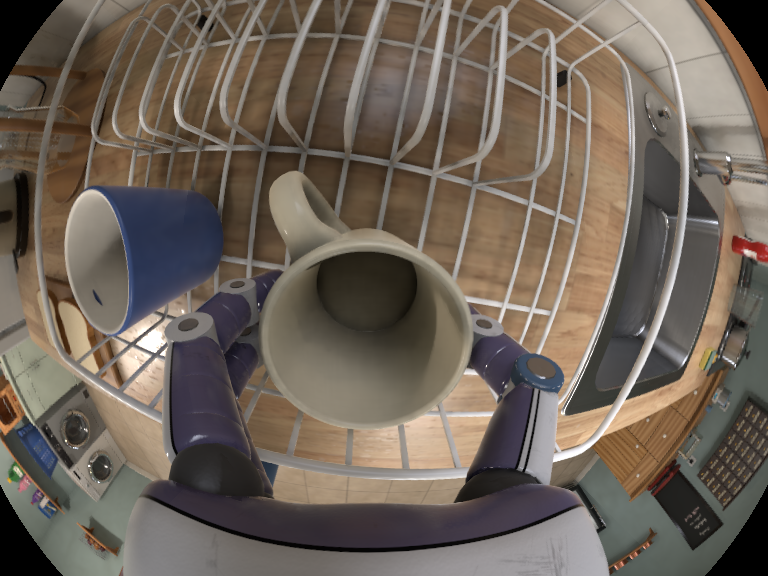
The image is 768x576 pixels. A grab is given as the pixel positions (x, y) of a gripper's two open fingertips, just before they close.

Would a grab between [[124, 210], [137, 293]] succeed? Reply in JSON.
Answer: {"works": false, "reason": "too_narrow"}

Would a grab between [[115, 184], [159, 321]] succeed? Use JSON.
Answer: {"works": true}

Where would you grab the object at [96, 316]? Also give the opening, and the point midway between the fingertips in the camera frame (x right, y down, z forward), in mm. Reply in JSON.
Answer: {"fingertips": [[122, 177], [146, 324]], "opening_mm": 90, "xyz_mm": [-148, -21, 98]}

